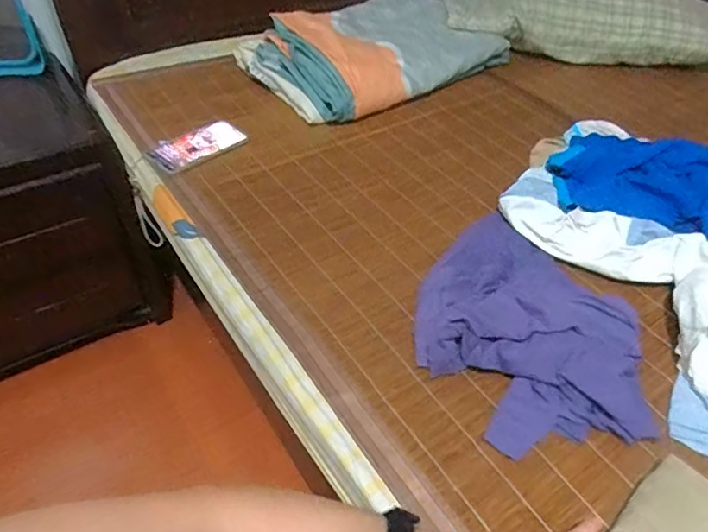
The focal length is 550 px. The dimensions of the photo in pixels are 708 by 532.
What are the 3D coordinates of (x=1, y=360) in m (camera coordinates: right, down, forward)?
(-0.669, 0.180, 1.104)

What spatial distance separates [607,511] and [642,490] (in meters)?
0.04

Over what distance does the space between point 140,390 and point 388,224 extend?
71.3cm

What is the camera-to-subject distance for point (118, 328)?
123.4 cm

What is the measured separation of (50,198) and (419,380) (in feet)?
2.32

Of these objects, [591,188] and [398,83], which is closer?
[591,188]

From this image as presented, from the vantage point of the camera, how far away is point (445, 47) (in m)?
1.17

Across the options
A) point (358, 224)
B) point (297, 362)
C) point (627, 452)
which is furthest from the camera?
point (358, 224)

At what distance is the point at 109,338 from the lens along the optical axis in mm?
1243

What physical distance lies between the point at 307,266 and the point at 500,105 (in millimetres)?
594

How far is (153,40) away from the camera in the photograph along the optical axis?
1380 mm

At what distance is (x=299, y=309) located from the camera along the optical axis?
70.8cm

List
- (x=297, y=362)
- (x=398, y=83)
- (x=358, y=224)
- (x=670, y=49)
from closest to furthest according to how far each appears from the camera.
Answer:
(x=297, y=362) < (x=358, y=224) < (x=398, y=83) < (x=670, y=49)

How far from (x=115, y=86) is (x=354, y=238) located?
62.4 cm

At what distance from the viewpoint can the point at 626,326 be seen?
629 mm

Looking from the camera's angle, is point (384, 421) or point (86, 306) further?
point (86, 306)

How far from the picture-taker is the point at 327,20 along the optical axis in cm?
114.4

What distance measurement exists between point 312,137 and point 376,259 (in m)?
0.34

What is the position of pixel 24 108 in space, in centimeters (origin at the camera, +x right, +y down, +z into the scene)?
(-60.2, -28.9, 106.5)

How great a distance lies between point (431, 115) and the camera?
41.61 inches

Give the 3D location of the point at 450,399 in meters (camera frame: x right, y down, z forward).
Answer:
(0.109, 0.150, 0.614)

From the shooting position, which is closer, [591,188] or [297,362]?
[297,362]

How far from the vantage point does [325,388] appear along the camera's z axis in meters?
0.62
